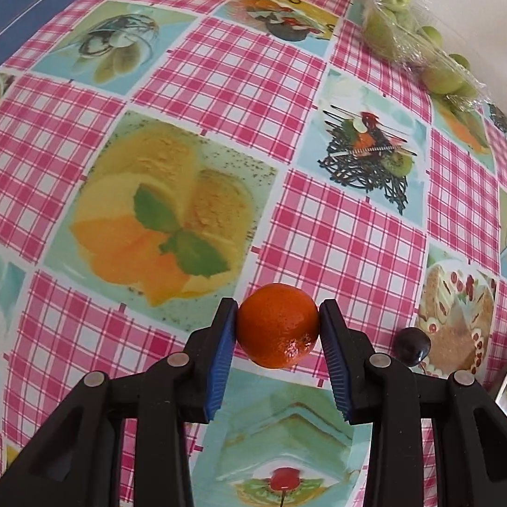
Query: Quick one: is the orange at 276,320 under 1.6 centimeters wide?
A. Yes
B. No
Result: B.
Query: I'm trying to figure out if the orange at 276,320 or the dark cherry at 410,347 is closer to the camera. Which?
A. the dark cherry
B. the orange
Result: B.
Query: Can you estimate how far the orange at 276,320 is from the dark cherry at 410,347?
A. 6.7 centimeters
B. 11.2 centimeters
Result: B.
